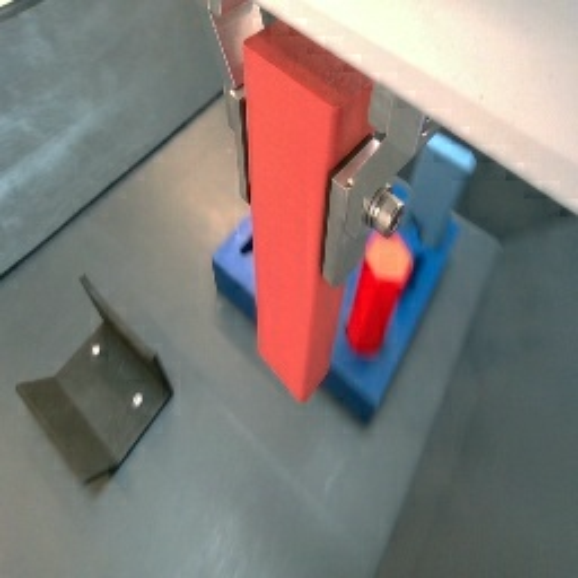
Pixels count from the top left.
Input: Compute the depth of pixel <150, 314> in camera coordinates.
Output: 17.7 inches.
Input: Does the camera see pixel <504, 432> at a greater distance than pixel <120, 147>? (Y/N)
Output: N.
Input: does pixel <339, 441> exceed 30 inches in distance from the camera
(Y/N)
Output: N.
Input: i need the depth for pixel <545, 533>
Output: 10.1 inches.
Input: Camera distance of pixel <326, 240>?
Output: 4.8 inches.
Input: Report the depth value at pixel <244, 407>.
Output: 15.7 inches.
